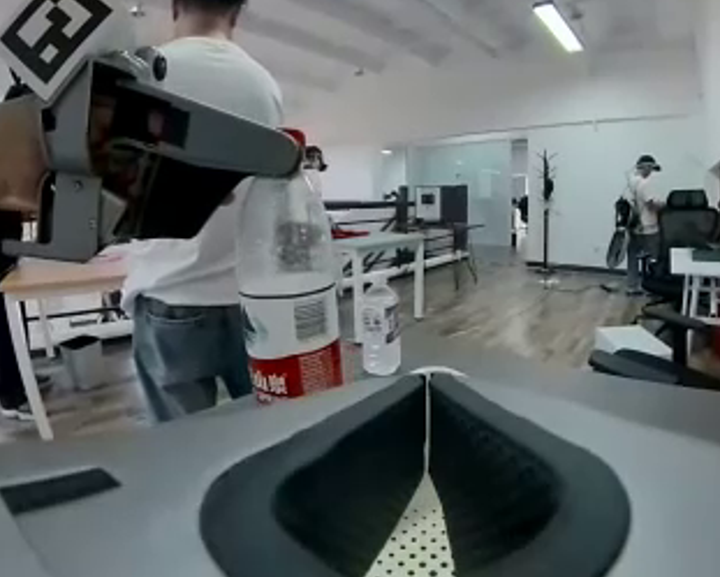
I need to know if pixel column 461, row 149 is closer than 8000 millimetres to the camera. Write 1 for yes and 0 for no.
1
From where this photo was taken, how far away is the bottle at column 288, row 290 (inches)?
approximately 9.2 inches
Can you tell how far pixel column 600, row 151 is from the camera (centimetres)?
approximately 364.3 centimetres
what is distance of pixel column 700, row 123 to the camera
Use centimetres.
approximately 262.0 centimetres
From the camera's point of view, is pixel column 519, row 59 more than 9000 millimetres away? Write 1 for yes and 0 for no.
0
